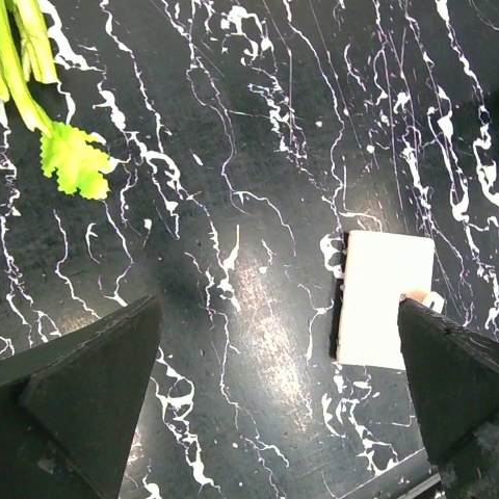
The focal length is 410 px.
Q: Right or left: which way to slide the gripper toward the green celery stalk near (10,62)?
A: left
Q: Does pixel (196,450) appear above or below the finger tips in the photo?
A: below
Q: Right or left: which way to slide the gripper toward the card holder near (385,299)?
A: right
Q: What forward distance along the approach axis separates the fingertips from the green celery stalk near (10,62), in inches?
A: 6.3
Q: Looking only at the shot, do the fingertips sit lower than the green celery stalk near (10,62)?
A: yes
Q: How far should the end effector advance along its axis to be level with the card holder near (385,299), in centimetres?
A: 9.9
